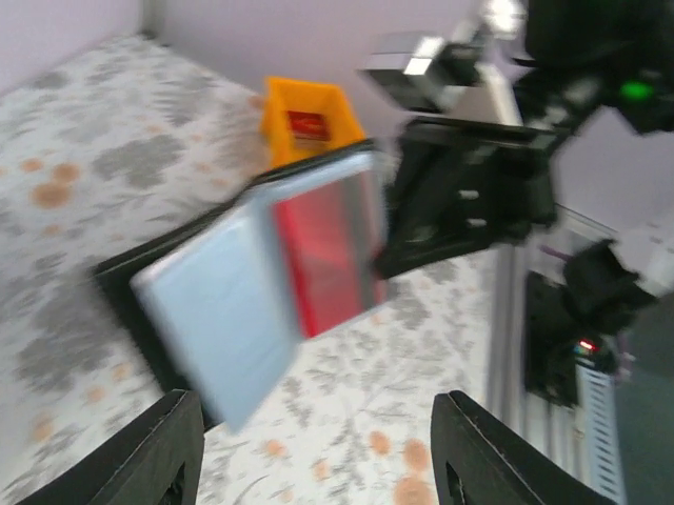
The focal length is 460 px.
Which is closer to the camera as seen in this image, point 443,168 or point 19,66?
point 443,168

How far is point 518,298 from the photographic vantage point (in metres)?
0.645

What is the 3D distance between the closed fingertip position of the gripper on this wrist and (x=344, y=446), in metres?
0.369

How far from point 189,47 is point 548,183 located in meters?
0.765

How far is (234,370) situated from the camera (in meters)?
0.211

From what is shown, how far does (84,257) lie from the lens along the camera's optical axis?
463mm

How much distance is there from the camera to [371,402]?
471mm

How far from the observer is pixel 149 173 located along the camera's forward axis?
0.566 metres

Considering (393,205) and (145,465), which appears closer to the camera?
(145,465)

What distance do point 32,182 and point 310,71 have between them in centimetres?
48.1

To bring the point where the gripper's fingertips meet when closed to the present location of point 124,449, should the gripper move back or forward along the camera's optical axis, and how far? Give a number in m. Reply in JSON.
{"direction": "back", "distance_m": 0.031}

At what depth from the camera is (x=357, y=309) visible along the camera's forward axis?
26.4 cm

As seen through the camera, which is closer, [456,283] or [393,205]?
[393,205]

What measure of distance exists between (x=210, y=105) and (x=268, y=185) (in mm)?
544

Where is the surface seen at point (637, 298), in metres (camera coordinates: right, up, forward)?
(0.313, -0.048, 0.490)

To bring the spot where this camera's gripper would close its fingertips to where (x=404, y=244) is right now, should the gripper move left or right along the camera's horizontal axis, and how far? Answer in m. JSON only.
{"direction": "right", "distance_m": 0.041}

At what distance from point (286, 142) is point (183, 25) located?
0.391 meters

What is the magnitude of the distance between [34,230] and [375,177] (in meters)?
0.409

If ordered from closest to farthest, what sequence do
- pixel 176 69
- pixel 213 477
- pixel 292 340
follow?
1. pixel 292 340
2. pixel 213 477
3. pixel 176 69

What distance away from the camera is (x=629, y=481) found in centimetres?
51.0

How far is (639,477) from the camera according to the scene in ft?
1.704

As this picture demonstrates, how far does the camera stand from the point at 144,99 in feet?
2.143

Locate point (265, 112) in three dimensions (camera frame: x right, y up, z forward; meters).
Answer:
(-0.103, 0.203, 0.652)

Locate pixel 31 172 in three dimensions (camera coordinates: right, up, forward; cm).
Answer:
(-35.7, 9.4, 50.7)

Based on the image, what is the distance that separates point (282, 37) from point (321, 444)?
0.643 metres

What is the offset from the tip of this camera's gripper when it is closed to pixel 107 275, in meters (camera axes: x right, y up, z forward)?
(-0.084, 0.026, 0.073)

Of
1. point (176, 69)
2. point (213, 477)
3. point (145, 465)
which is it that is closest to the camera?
point (145, 465)
